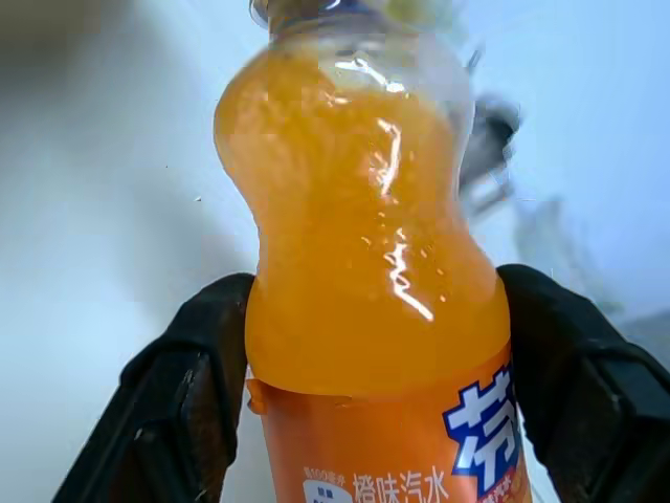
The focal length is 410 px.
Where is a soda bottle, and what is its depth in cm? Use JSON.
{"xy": [378, 316], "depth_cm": 7.1}
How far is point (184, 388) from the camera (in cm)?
6.0
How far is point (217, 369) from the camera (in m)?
0.069
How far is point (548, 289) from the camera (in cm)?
7.9
